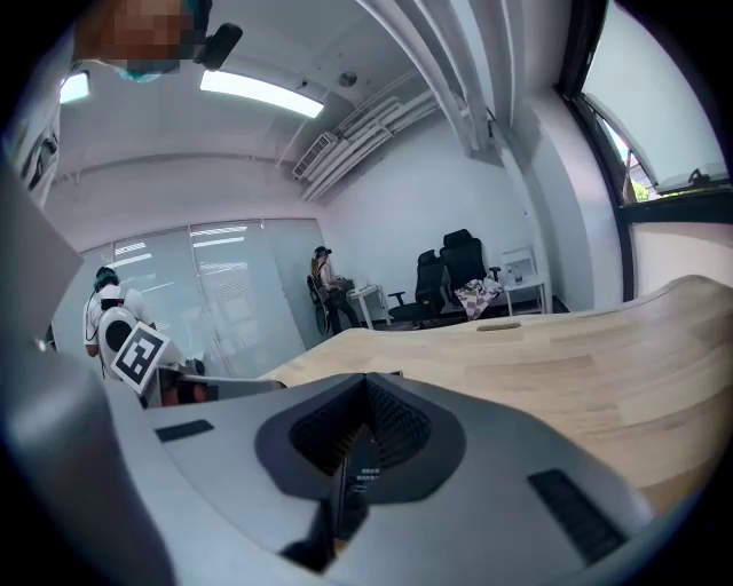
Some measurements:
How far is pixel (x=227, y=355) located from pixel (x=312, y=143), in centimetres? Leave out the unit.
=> 357.7
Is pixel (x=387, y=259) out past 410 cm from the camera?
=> nope
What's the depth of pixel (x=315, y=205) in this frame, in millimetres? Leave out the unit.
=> 3300
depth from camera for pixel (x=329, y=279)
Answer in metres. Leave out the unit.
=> 2.589
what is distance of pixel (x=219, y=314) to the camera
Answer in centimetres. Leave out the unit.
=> 190.8
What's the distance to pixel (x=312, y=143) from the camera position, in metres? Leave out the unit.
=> 2.407
